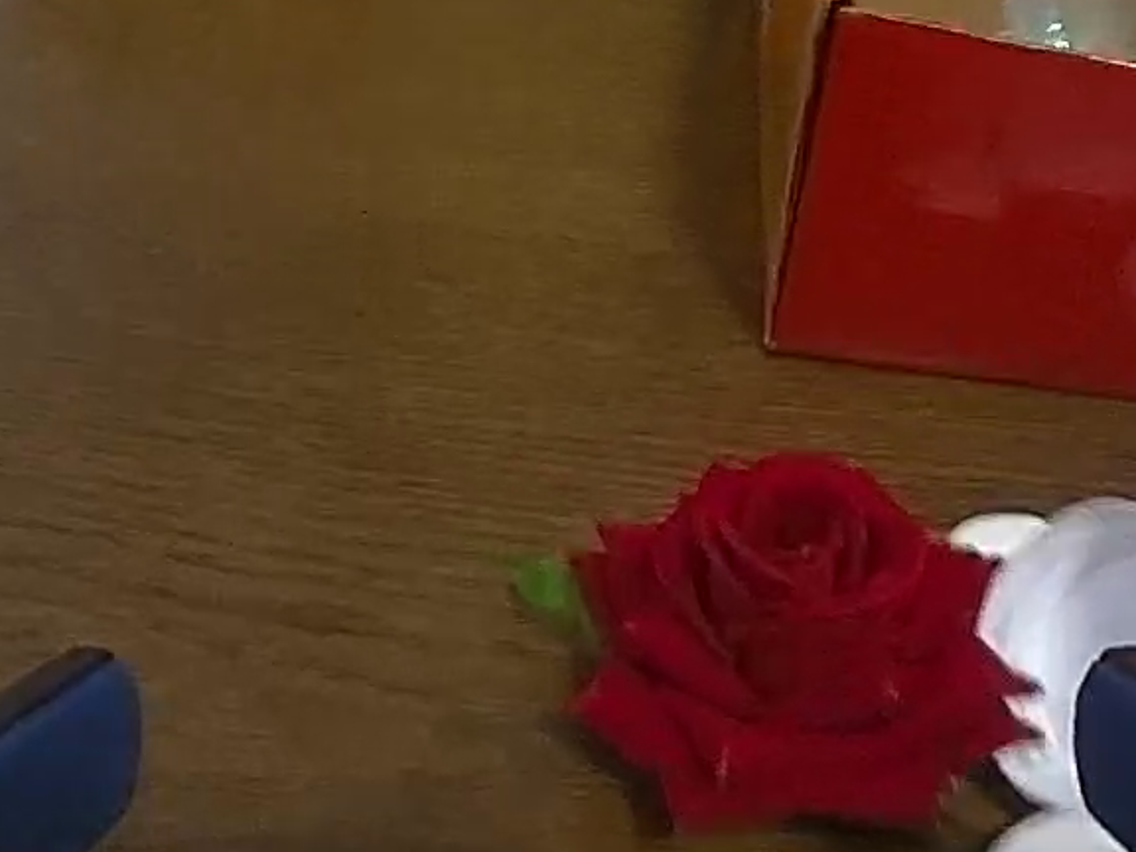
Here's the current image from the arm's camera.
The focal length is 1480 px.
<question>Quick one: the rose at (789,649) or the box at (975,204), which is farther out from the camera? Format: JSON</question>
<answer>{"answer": "box"}</answer>
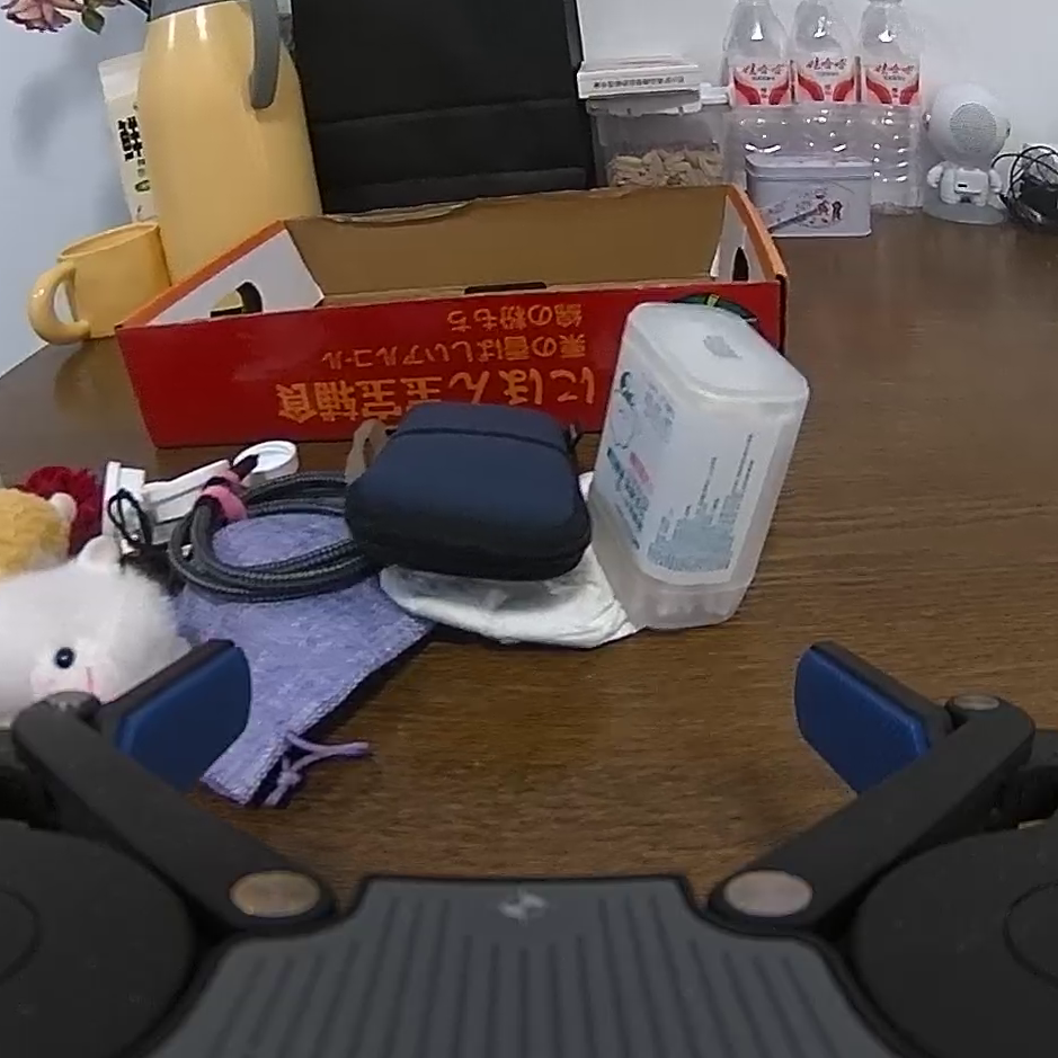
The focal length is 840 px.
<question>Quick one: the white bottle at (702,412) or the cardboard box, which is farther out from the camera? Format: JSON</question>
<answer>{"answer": "cardboard box"}</answer>
